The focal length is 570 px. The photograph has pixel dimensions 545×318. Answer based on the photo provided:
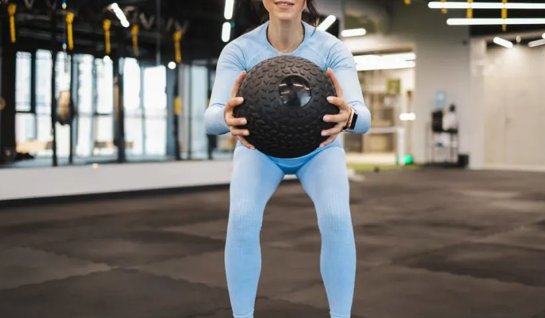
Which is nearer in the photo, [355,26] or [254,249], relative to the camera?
[254,249]

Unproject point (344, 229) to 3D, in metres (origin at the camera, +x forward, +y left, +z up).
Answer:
(1.66, -0.21, -0.20)

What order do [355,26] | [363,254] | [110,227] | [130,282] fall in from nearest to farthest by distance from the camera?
[130,282]
[363,254]
[110,227]
[355,26]

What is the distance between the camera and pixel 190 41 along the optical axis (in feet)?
27.4

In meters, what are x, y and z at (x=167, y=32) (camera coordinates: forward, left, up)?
(8.09, 1.48, 1.78)

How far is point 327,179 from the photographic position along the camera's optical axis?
5.51 ft

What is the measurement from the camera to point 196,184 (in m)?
8.04

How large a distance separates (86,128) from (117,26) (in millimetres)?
3101

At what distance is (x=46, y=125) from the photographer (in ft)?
29.0

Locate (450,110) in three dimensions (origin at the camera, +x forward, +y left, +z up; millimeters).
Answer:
(12389, -3873, 1055)

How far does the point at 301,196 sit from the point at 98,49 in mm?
3585

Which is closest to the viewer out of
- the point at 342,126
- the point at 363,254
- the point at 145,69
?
the point at 342,126

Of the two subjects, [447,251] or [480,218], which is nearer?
[447,251]

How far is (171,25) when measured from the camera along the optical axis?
8.10 m

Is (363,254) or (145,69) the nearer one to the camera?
(363,254)

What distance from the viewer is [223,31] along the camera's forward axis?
8.47 metres

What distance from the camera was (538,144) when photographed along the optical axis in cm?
1207

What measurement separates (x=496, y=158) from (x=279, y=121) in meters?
12.2

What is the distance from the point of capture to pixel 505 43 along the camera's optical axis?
12.4m

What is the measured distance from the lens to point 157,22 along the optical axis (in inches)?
313

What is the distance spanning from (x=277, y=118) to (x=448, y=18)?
1217 cm

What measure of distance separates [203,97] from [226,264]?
273 inches

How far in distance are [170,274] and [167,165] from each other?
4732mm
